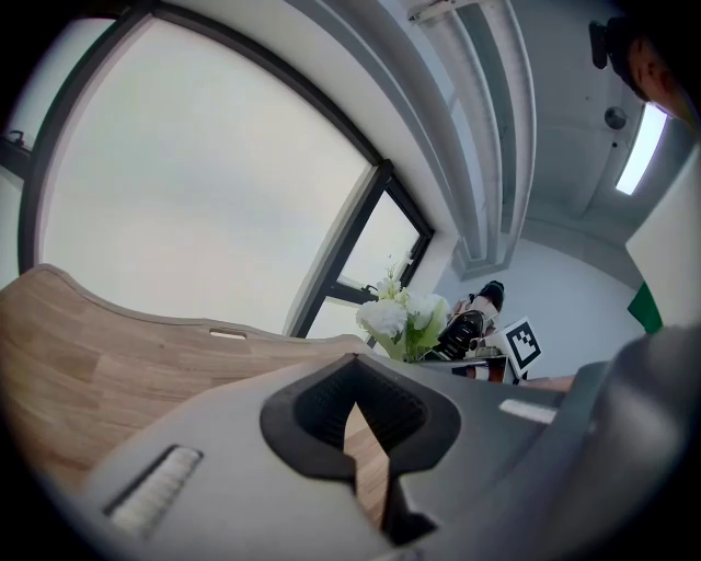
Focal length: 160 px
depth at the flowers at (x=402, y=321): 7.0 inches.
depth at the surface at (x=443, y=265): 55.9 inches.
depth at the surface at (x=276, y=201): 28.3 inches.
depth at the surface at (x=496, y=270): 73.1 inches.
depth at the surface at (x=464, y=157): 30.5 inches.
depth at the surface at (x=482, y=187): 35.9 inches.
